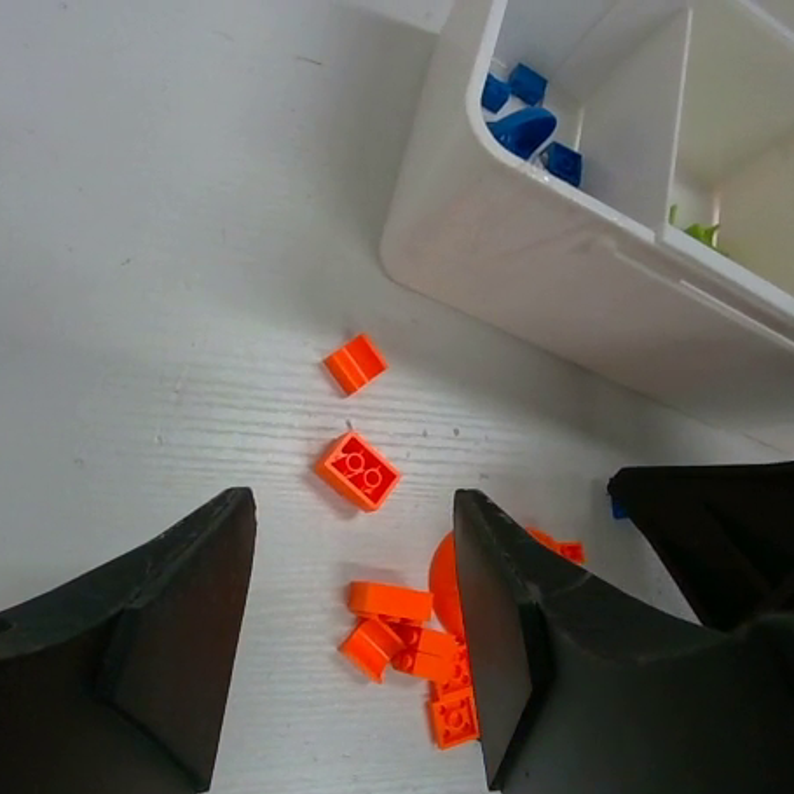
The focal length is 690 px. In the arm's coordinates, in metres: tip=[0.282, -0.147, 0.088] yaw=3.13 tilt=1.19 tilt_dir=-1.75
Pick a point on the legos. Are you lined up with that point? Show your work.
Legos: pixel (360, 472)
Going straight down, the gripper lands at: (272, 539)
Offset right in the image ≈ 0.027 m
Offset up in the image ≈ 0.022 m
Image right, in the arm's axes = (cos(yaw), sin(yaw)) = (cos(3.13), sin(3.13)) = (-1.000, 0.012)
Image up, in the arm's axes = (-sin(yaw), cos(yaw)) = (-0.012, -1.000)
Move = offset right × image right + offset up × image up = 0.027 × (-1.000, 0.012) + 0.022 × (-0.012, -1.000) = (-0.027, -0.022) m
Goal = tip + move = (0.282, -0.147) + (-0.027, -0.022) = (0.255, -0.169) m
Distance to move = √((-0.027)² + (-0.022)²) = 0.035 m
Lined up (within 0.02 m)? 0.035 ≥ 0.02, so no
